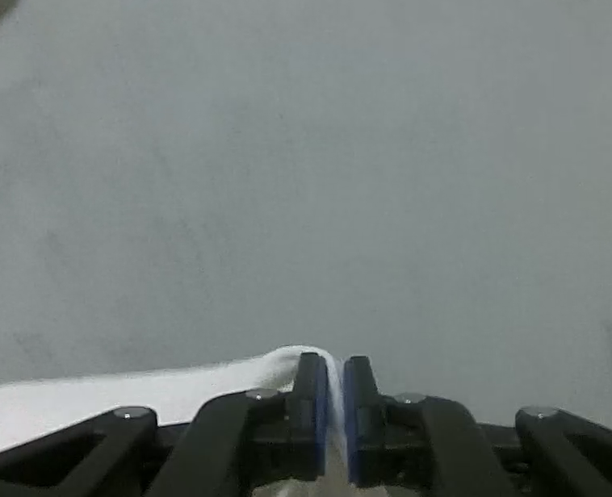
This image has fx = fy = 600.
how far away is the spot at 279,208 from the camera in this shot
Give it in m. In this image, the depth of the spot at 279,208 is roughly 0.23 meters.
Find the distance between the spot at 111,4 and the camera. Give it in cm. The distance between the lens and the spot at 111,4 is 37 centimeters.
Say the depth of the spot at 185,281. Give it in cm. In this image, the depth of the spot at 185,281 is roughly 20 centimeters.
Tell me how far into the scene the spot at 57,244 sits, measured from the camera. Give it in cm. The spot at 57,244 lies at roughly 22 centimeters from the camera.
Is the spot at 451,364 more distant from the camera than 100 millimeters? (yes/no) Yes
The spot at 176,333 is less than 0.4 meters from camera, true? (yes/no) Yes
